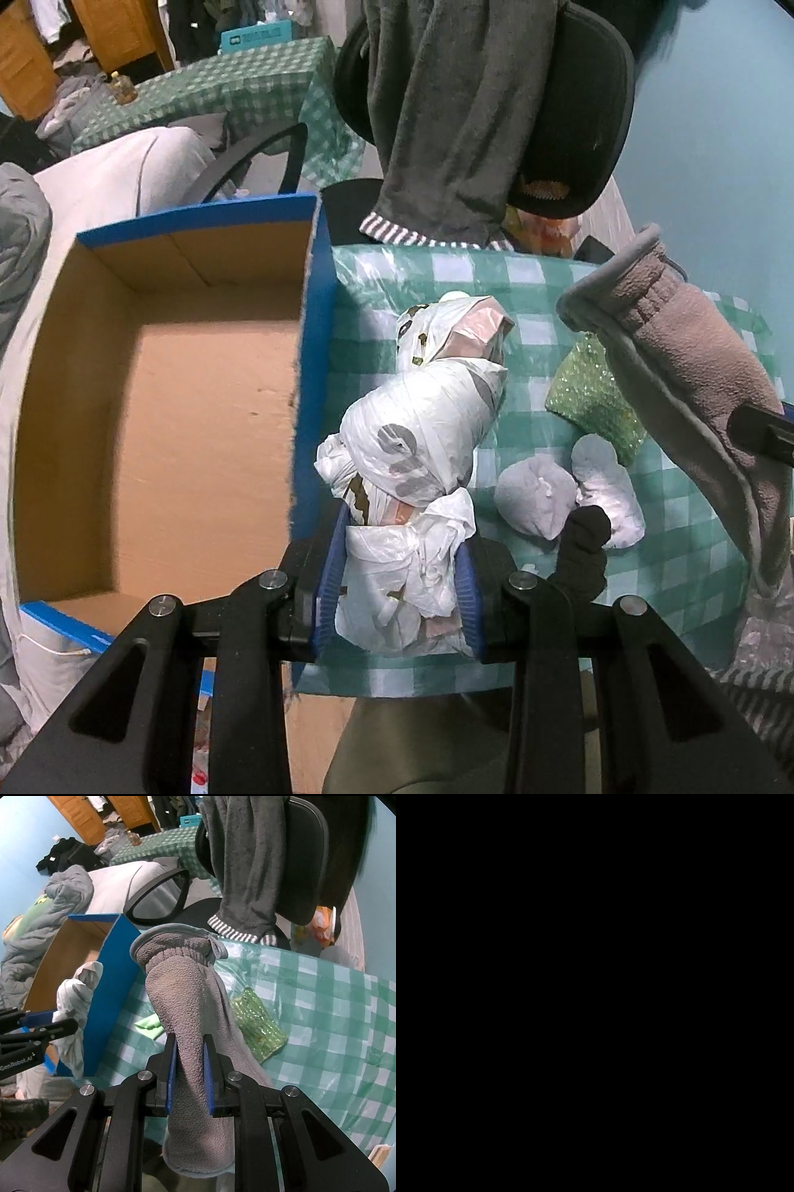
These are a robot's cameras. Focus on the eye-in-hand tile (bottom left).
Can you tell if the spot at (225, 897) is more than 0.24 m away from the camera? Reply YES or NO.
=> YES
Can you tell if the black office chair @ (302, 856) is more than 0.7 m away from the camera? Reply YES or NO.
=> NO
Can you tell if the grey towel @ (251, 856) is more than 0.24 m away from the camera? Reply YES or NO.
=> YES
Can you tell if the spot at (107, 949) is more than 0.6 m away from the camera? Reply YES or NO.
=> NO
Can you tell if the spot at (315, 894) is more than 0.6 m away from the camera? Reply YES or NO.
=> NO
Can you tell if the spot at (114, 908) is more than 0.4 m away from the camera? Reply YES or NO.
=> YES
